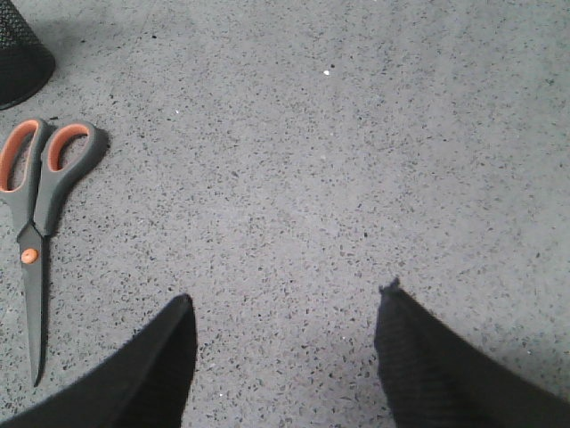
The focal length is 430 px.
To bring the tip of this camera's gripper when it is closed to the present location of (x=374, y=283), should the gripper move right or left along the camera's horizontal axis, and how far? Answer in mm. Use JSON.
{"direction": "right", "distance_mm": 48}

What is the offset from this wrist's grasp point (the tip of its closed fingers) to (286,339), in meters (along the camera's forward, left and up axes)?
(0.122, 0.002, -0.042)

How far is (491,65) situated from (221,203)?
22.3cm

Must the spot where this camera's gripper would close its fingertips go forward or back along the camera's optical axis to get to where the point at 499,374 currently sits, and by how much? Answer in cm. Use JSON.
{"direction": "back", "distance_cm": 4.3}

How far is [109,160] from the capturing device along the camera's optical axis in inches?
12.81

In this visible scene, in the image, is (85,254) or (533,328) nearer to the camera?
(533,328)

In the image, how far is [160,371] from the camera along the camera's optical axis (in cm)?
8.6

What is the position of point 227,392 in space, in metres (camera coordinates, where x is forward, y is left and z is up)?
(0.229, 0.032, -0.098)

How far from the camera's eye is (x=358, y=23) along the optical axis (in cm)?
37.2

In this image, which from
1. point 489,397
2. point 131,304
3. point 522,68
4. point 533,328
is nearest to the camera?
point 489,397

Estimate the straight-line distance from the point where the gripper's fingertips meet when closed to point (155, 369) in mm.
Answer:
43

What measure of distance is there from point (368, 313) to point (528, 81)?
20.7cm

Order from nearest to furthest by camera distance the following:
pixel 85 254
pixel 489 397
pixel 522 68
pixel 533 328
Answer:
pixel 489 397, pixel 533 328, pixel 85 254, pixel 522 68

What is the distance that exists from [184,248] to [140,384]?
0.678 ft

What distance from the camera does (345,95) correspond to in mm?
330

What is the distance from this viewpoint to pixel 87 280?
0.902ft

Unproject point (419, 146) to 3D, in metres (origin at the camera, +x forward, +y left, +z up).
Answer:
(0.296, -0.089, 0.039)

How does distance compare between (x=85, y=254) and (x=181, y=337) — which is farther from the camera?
(x=85, y=254)

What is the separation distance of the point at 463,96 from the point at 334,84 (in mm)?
94

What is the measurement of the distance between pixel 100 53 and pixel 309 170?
0.24m

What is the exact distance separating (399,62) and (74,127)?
253 mm

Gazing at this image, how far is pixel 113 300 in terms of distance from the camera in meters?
0.27

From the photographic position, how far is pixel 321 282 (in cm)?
25.4

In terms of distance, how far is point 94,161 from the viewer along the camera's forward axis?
1.061 ft

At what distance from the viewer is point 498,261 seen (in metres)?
0.25

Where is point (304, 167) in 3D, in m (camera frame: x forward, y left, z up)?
(0.299, -0.011, 0.026)

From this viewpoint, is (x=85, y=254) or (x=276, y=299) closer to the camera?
(x=276, y=299)
